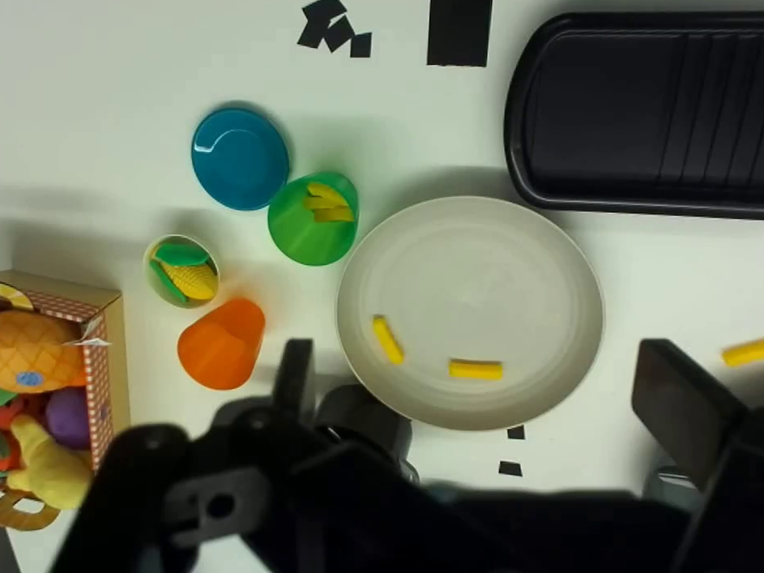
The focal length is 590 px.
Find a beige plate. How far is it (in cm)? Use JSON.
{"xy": [467, 257], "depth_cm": 56.4}
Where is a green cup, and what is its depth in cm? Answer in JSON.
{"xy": [298, 237], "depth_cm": 54.3}
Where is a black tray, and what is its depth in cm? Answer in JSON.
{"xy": [678, 111], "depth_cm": 48.0}
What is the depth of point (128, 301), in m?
0.67
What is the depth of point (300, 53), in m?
0.52
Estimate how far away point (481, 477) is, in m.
0.68
